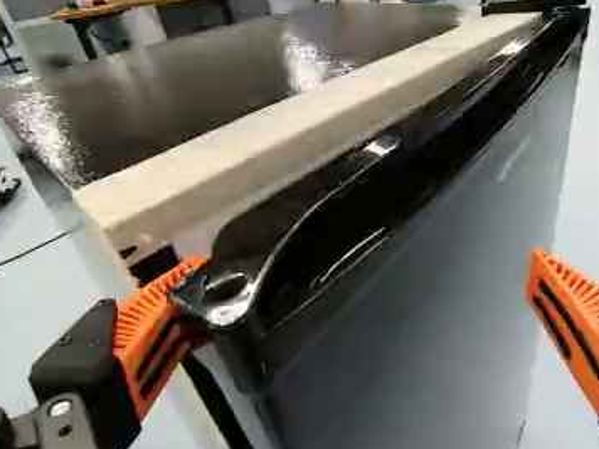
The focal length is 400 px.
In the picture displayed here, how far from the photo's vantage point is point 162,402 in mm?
1028

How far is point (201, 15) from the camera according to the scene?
283.9cm

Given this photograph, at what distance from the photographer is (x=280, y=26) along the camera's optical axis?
46.4 cm

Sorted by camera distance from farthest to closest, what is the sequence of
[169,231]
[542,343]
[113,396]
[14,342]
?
[14,342]
[542,343]
[169,231]
[113,396]

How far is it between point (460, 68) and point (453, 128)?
101 millimetres

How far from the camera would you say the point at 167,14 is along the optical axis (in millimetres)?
2835

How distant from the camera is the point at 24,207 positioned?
200.4cm

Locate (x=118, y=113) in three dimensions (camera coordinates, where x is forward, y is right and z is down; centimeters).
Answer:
(28.5, -11.9, -7.5)

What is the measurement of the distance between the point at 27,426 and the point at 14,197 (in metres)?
2.35

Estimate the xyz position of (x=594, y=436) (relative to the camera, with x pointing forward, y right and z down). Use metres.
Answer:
(0.722, 0.562, 0.409)

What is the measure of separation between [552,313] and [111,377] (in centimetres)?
15.3

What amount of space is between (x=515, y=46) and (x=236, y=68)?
0.22 meters

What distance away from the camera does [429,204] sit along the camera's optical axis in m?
0.20

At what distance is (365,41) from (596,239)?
1146mm

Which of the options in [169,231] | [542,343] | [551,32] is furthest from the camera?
[542,343]

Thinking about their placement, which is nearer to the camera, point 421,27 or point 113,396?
point 113,396

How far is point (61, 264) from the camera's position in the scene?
5.162 ft

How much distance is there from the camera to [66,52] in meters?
2.92

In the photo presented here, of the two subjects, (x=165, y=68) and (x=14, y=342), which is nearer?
(x=165, y=68)

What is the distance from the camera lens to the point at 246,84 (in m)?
0.29

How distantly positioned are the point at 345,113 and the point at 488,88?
0.10 metres

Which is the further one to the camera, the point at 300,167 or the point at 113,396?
the point at 300,167

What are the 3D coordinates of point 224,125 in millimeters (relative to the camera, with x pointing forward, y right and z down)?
(232, -41, -56)
